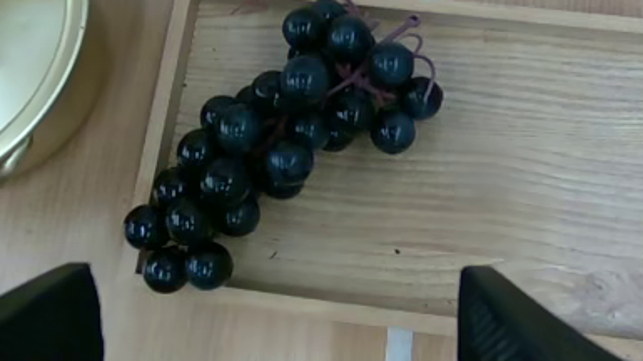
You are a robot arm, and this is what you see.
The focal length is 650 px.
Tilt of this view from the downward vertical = 11°
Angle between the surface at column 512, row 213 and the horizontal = 0°
